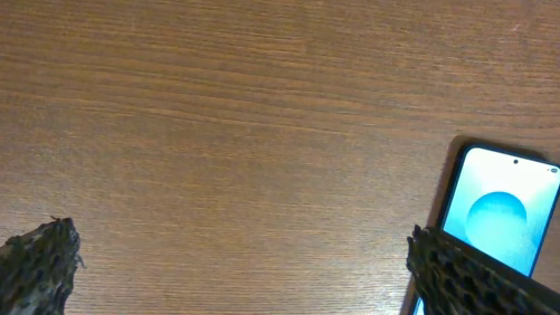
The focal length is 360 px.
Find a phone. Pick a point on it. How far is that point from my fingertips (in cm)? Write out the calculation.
Where the fingertips would meet: pixel (246, 242), depth ≈ 9.5 cm
Phone: pixel (506, 184), depth ≈ 25.6 cm
Ahead = object depth - fingertip depth = 25.6 - 9.5 = 16.1 cm
Right of the fingertips ≈ 18.4 cm
Down from the fingertips ≈ 1.6 cm
Distance = sqrt(ahead^2 + right^2 + down^2) = sqrt(16.1^2 + 18.4^2 + 1.6^2) = 24.5 cm
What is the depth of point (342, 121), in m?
0.253
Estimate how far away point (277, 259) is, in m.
0.261
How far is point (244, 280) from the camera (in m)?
0.262
